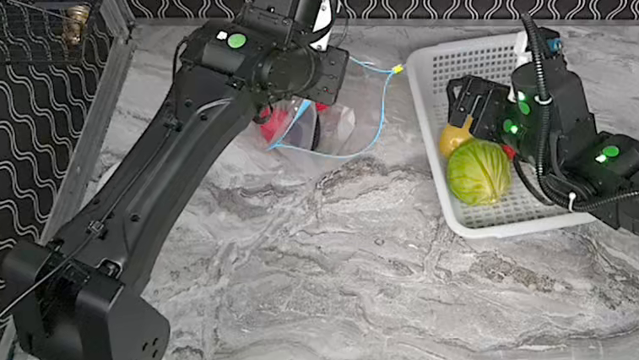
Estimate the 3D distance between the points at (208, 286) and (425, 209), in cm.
33.7
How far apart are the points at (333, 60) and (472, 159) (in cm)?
31.2
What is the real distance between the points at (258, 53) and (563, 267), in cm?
60.7
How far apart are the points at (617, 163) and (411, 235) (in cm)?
42.5
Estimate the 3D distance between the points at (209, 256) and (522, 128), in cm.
53.5
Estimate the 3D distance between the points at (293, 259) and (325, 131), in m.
0.231
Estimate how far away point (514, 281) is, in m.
0.910
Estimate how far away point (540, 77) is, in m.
0.599
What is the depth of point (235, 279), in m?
0.911
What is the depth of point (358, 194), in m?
0.996
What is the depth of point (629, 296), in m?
0.894
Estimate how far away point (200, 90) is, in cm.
52.3
